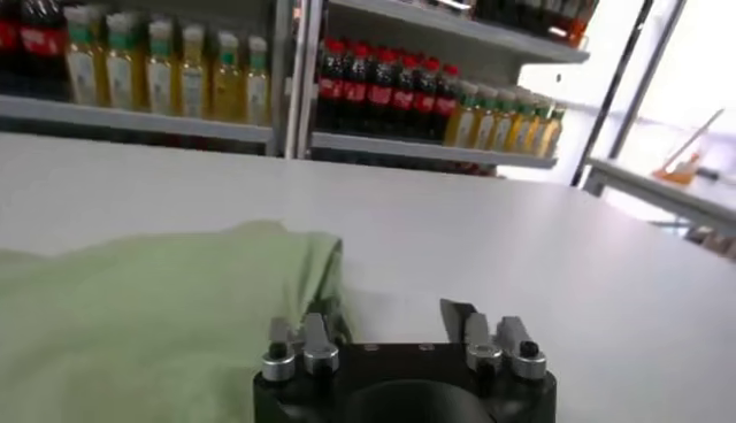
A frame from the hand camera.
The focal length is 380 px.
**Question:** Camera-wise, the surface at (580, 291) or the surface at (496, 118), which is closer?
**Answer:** the surface at (580, 291)

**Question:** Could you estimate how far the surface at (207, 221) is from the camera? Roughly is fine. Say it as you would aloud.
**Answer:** thirty-five centimetres

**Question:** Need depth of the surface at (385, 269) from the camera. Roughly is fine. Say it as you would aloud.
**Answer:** thirty-four centimetres

